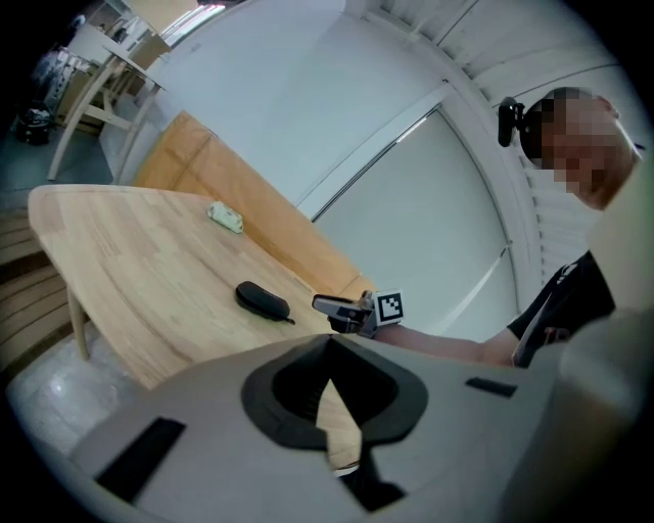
What is the distance between the camera and the point at x=347, y=154? Reply in plain English.
Answer:
The picture puts the point at x=347, y=154 at a depth of 76.7 centimetres.
What is the distance between the camera and the point at x=266, y=256? Reply in plain English.
Answer:
The picture puts the point at x=266, y=256 at a depth of 70.3 centimetres.
What is the distance between the camera and the point at x=325, y=221? Reply in plain English.
Answer:
The picture puts the point at x=325, y=221 at a depth of 99.3 centimetres.
